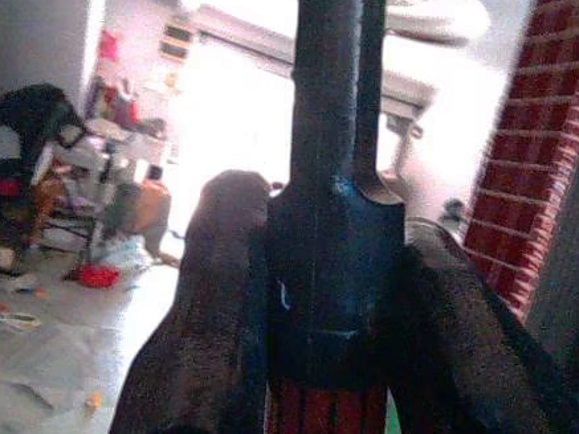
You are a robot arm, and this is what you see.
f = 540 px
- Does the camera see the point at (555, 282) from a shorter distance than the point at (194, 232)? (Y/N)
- N.
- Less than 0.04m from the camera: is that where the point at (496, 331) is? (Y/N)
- N.
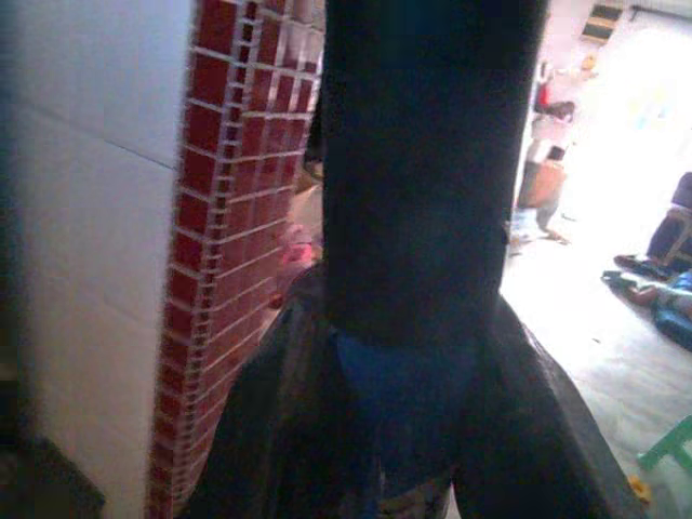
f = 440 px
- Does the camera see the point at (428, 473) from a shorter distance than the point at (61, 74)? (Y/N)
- Y.
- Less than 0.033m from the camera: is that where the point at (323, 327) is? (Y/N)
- N.
